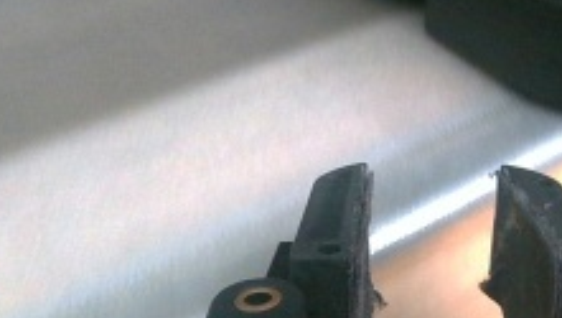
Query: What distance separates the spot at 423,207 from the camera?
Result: ~0.143 m.
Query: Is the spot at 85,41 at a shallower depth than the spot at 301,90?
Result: Nope.
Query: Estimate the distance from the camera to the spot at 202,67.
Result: ~0.190 m.
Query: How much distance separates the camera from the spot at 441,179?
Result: ~0.148 m.
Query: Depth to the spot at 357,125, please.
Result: ~0.165 m.
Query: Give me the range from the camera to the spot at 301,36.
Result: ~0.195 m.
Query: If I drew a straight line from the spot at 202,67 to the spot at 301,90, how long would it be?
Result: ~0.035 m.
